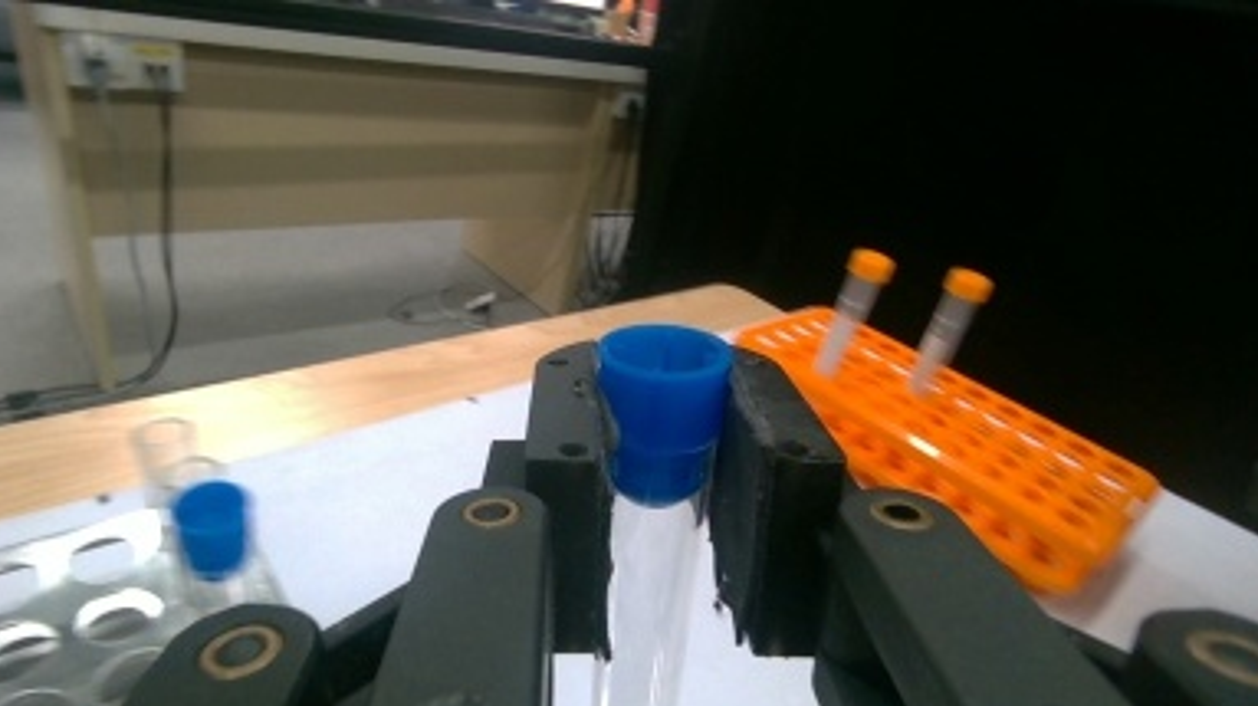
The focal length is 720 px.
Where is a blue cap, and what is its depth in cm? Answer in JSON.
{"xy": [661, 464], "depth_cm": 10.1}
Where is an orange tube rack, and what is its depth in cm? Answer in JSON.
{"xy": [1046, 494], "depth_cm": 38.4}
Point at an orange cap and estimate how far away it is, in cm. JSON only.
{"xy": [872, 264], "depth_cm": 41.1}
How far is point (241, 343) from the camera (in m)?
1.71
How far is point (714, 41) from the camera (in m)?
1.37
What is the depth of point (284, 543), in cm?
31.8
